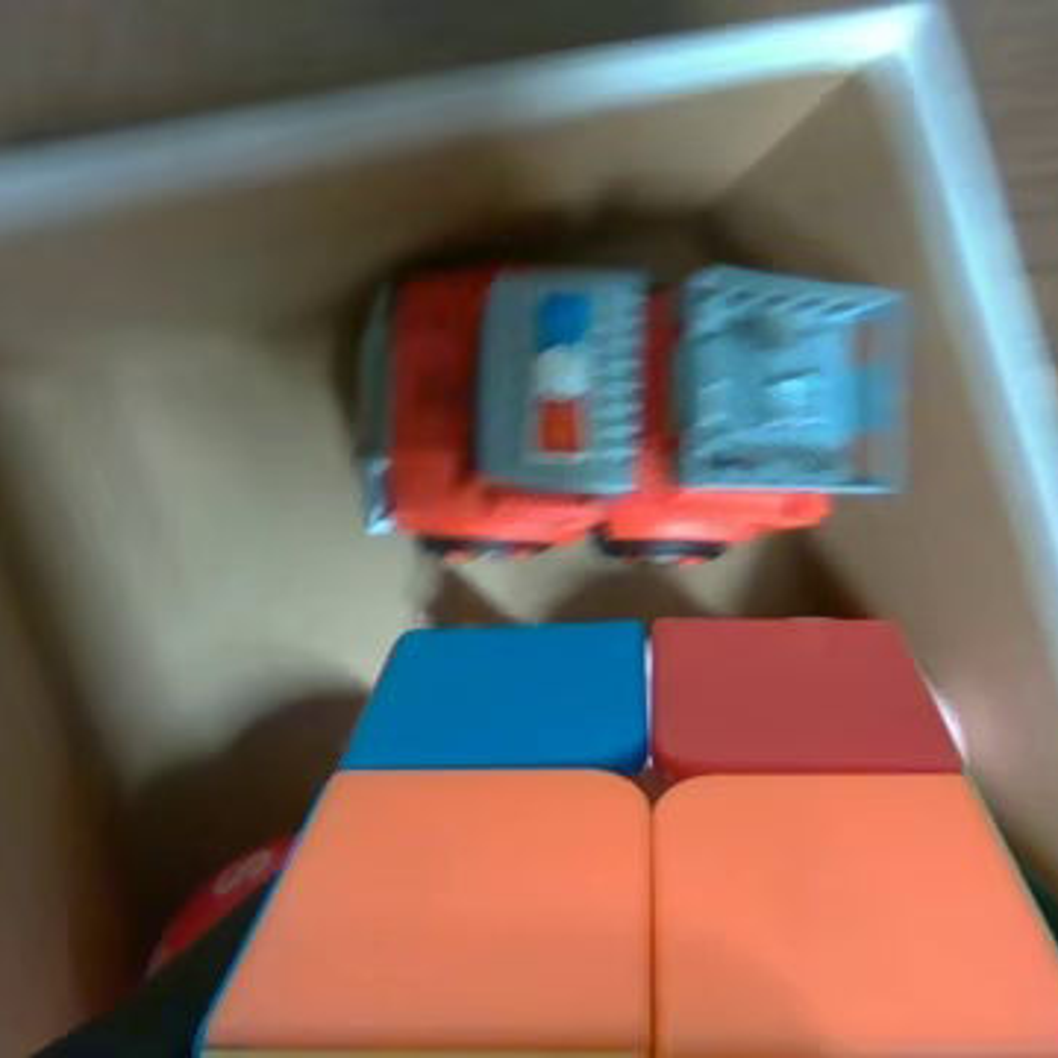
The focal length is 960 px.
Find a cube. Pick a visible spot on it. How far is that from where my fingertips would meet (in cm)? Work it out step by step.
Where the fingertips would meet: at (629, 869), depth ≈ 9.5 cm
Cube: at (856, 941), depth ≈ 5.9 cm
Forward = object depth - fingertip depth = 5.9 - 9.5 = -3.6 cm
Right of the fingertips ≈ 1.5 cm
Down from the fingertips ≈ -0.8 cm
Total distance = √(forward² + right² + down²) = √((-3.6)² + 1.5² + (-0.8)²) = 4.0 cm
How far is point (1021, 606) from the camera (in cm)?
17.4
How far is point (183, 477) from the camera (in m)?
0.214
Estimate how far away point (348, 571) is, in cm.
22.4
